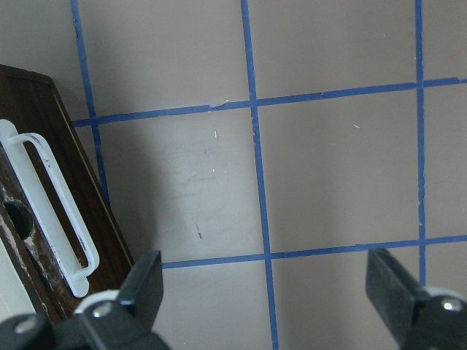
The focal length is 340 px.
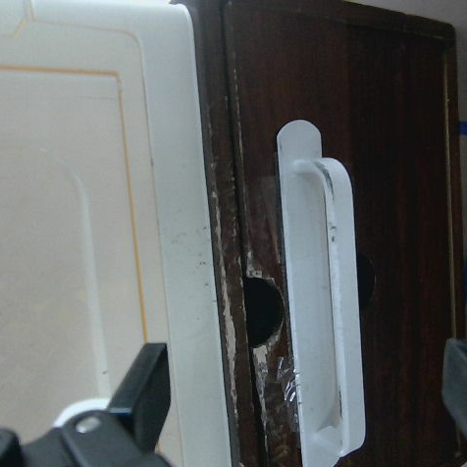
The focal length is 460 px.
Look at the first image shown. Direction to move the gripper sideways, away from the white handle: right.
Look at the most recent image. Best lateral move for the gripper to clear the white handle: left.
